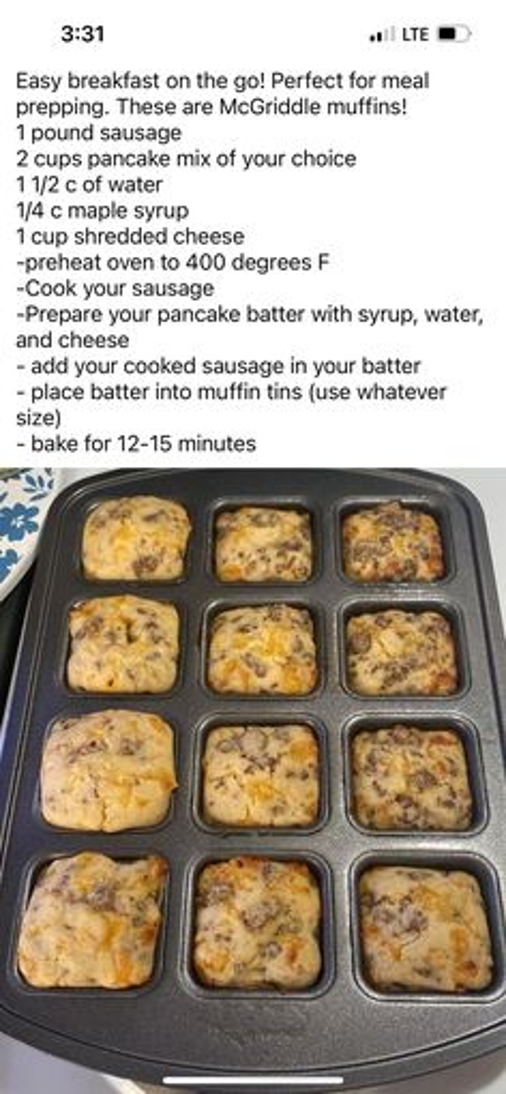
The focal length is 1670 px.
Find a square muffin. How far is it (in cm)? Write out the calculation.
Pixel: (93, 923)
Opposite edges: (22, 974), (166, 869)
Apparent size = sqrt((166 - 22)**2 + (974 - 869)**2) = 178 px
Physical size ~ 7.8 cm
Depth = focal length * physical size / apparent size = 1670 * 7.8 / 178 = 73.2 cm
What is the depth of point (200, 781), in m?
0.79
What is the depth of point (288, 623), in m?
0.84
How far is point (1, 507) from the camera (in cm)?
90.6
